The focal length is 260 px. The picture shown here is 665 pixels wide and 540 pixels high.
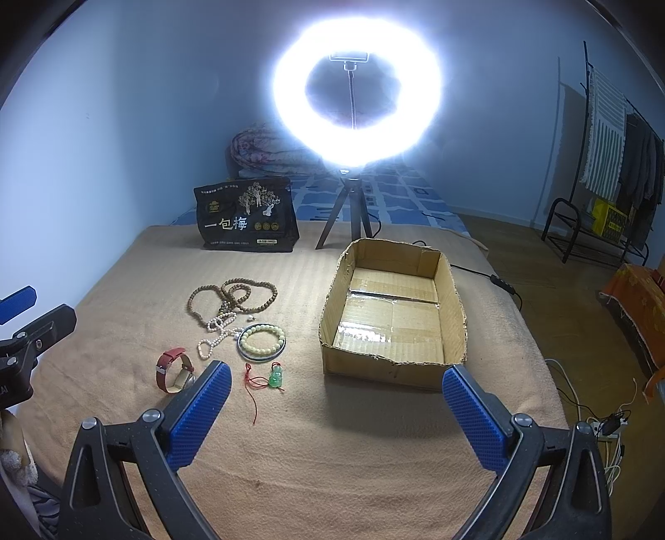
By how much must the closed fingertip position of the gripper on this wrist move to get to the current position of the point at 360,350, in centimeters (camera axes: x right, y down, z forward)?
(3.4, 4.5, 20.0)

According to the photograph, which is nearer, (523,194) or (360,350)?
(360,350)

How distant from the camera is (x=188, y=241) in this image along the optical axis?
59.1cm

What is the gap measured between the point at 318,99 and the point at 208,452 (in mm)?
548

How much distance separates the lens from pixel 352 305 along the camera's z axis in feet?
1.329

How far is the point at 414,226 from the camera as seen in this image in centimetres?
66.2

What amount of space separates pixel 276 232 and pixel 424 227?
15.68 inches

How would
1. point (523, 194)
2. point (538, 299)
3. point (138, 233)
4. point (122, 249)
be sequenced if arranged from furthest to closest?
point (523, 194) > point (538, 299) > point (138, 233) > point (122, 249)

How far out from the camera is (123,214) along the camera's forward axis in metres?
0.533

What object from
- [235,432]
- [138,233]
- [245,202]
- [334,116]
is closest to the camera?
[235,432]

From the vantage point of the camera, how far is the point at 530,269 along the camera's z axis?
1.147 metres

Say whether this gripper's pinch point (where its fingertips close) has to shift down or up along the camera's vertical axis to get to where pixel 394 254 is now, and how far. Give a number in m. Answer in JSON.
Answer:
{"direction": "up", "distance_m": 0.100}

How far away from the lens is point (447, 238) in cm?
62.3

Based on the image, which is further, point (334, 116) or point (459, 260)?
point (459, 260)

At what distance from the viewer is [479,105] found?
1.189m

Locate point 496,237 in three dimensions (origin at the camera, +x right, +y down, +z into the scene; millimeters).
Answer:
(1089, -345, 1444)

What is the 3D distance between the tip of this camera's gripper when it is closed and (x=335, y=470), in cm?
17.2

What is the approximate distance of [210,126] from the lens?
87.5 cm

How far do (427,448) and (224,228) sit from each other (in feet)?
1.876

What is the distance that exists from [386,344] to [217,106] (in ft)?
4.084

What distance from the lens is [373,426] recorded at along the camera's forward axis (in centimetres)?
25.4

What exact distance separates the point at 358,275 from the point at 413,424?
0.282 m

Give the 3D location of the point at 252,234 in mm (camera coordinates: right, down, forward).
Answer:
(-180, -120, 536)

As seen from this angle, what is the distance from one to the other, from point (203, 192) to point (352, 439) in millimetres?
556

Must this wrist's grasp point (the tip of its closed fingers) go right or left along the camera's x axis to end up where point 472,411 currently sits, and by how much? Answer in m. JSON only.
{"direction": "right", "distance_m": 0.048}

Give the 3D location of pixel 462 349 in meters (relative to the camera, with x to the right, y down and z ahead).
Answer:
(0.146, 0.070, 0.260)

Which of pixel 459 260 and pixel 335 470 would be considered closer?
pixel 335 470
